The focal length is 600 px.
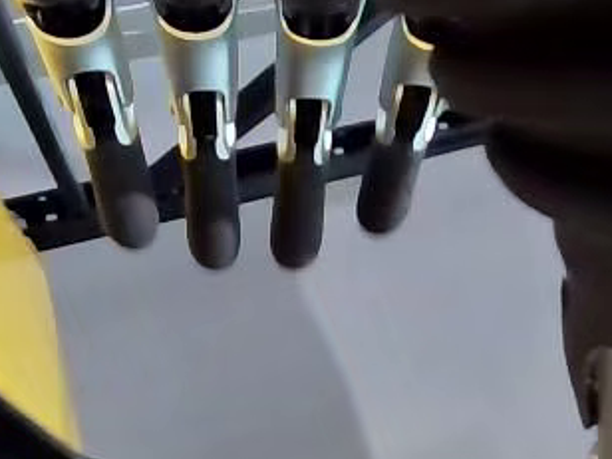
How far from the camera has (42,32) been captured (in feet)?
0.37

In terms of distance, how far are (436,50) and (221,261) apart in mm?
109

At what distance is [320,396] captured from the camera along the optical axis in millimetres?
729

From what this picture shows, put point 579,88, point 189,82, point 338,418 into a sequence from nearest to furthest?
point 579,88, point 189,82, point 338,418

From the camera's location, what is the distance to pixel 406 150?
0.18m

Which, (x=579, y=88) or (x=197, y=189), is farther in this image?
(x=197, y=189)

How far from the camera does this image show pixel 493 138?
0.09 m

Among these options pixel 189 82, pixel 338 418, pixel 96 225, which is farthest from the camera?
pixel 338 418

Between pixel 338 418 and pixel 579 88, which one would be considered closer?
pixel 579 88

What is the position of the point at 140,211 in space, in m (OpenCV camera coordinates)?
(-0.044, -0.005, 0.162)

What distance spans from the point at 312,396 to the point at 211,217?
1.978 feet

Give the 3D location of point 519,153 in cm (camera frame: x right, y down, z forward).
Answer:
(3.1, -1.1, 8.6)

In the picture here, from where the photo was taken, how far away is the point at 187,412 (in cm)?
70.7

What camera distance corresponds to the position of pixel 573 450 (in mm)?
721

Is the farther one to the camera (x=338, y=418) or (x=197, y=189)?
(x=338, y=418)

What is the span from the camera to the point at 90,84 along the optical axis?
0.13m

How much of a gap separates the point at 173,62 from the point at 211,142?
0.083ft

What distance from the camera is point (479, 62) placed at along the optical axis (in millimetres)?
70

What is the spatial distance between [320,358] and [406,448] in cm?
14.9

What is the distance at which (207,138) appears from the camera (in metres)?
0.15

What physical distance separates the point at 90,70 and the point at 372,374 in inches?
26.44

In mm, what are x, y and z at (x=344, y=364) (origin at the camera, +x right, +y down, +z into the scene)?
(49, 172, 751)

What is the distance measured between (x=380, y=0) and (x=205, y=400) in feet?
2.29
